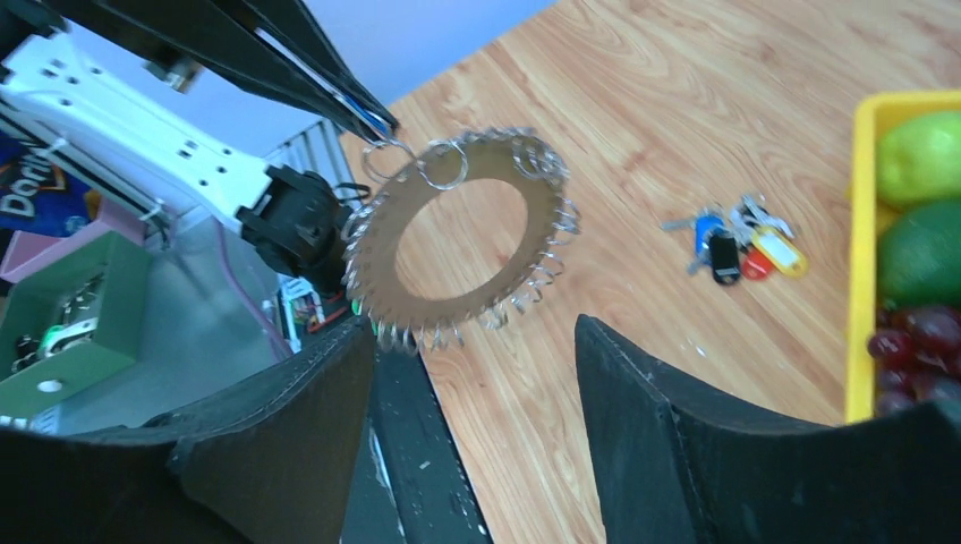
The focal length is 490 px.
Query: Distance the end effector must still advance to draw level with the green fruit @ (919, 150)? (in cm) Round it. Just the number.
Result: 20
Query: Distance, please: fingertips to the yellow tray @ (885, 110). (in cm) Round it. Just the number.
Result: 40
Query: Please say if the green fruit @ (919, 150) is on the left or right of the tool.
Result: right
